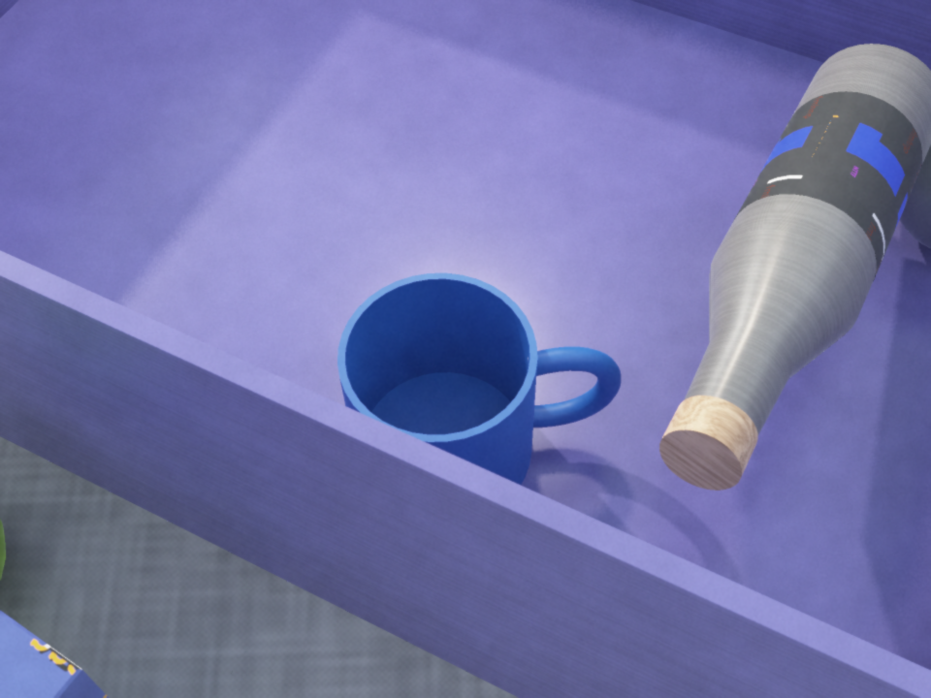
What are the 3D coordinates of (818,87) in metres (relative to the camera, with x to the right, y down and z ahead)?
(0.155, -0.115, 0.516)

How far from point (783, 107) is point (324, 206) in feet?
0.827

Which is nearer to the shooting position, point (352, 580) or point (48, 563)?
point (352, 580)

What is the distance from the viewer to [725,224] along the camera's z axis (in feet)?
1.936

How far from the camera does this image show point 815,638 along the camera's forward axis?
0.304 metres

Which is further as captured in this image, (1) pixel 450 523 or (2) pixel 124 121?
(2) pixel 124 121

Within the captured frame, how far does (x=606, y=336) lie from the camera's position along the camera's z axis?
55.5 centimetres

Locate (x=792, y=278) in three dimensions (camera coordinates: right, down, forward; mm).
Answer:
(121, -26, 433)

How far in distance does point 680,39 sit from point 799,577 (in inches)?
12.66

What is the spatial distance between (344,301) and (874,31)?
314 mm

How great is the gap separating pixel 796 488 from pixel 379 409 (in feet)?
0.614

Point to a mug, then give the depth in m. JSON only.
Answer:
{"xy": [462, 370], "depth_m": 0.538}

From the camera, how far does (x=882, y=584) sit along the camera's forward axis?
1.596ft

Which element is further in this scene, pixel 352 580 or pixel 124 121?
pixel 124 121

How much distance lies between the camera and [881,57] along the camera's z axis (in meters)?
0.515

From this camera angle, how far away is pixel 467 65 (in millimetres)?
654

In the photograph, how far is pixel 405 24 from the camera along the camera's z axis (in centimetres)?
67.3

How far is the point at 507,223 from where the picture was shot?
593mm
